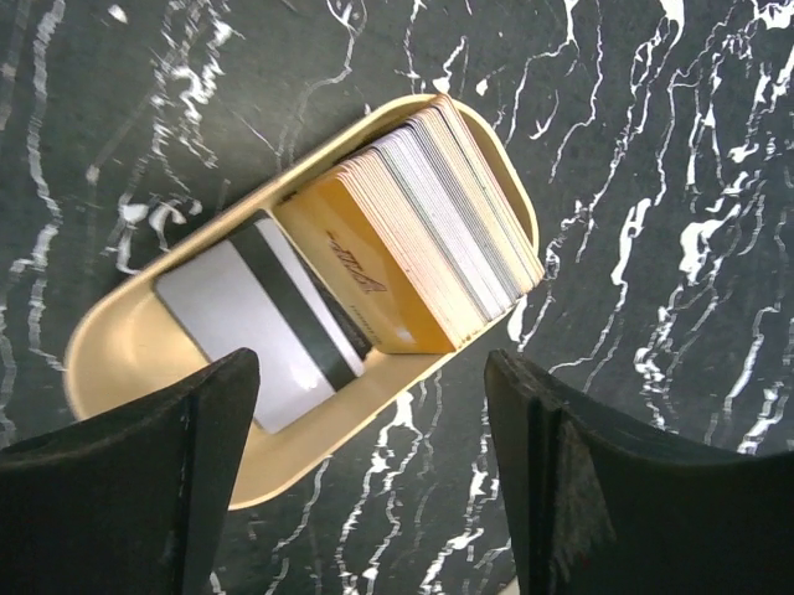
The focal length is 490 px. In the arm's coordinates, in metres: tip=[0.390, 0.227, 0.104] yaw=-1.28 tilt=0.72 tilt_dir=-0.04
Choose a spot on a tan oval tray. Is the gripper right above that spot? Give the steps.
Tan oval tray: at (128, 350)
Going straight down, the gripper lands at: (327, 304)
Gap right in the picture: about -0.082 m
Gap up in the picture: about -0.014 m
Picture right, in the arm's axes = (cos(yaw), sin(yaw)) = (cos(-1.28), sin(-1.28)) = (0.287, -0.958)
Picture up, in the arm's axes = (-sin(yaw), cos(yaw)) = (0.958, 0.287)
Move = gap right * picture right + gap up * picture up = -0.082 * (0.287, -0.958) + (-0.014) * (0.958, 0.287) = (-0.037, 0.075) m
New position = tip + move = (0.390, 0.227) + (-0.037, 0.075) = (0.353, 0.302) m
Distance to move = sqrt((-0.037)^2 + 0.075^2) = 0.084 m
Lined up (within 0.02 m)? 0.084 >= 0.02, so no
